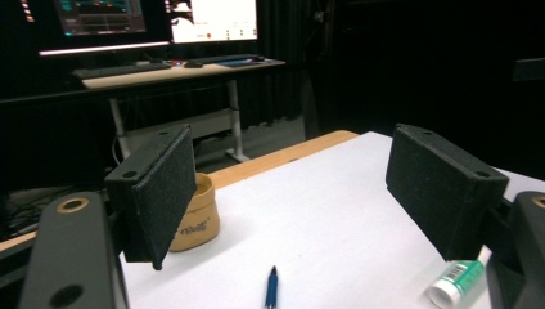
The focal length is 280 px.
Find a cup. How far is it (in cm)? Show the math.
Pixel: (196, 219)
Opposite edges: (192, 247), (213, 184)
Apparent size = sqrt((213 - 192)**2 + (247 - 184)**2) = 66 px
Actual size ~ 8.8 cm
Distance from the camera = focal length * actual size / apparent size = 280 * 8.8 / 66 = 37.3 cm
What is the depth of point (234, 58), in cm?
174.5
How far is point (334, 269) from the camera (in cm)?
33.5
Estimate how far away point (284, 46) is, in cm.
260.5
